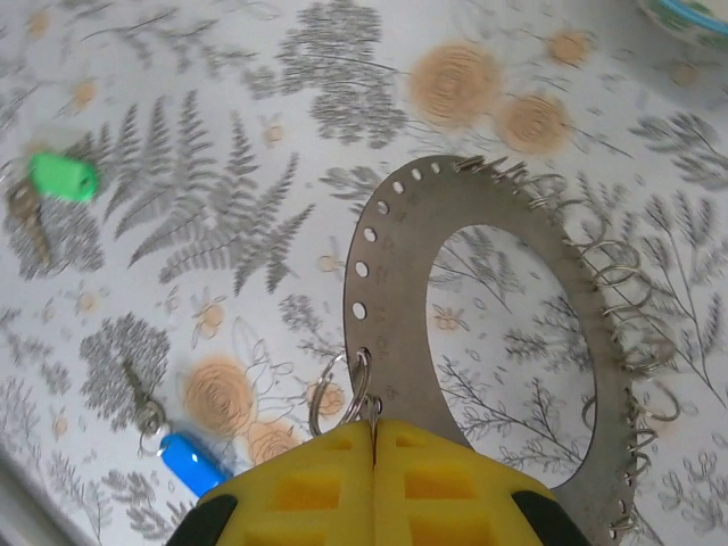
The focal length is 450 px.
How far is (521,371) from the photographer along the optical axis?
0.20 m

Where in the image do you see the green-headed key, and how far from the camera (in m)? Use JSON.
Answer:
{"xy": [64, 175], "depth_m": 0.251}

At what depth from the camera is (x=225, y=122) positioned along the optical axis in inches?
9.30

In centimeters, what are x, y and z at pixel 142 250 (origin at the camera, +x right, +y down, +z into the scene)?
(-12.4, -1.2, 24.3)

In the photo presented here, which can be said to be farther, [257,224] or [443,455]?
[257,224]

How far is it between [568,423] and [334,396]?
0.349 feet

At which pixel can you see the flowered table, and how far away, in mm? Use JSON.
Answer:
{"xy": [229, 228], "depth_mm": 233}

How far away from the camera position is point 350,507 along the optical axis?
6.0 cm

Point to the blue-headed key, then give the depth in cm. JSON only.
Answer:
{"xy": [188, 461], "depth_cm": 22.2}

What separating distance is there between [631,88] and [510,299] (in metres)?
0.11

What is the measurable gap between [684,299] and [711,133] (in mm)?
71

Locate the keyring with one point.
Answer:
(398, 261)

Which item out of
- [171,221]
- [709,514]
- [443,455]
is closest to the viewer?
[443,455]

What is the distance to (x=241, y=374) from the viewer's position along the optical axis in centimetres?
22.7

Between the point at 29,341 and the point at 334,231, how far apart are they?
196mm

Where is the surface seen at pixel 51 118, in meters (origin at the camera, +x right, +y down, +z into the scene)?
(-0.188, -0.092, 0.261)

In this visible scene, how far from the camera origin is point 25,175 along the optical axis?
0.26 m

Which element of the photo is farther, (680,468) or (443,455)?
(680,468)

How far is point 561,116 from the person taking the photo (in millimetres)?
200

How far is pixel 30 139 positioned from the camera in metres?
0.26

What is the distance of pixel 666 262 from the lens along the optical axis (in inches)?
7.38
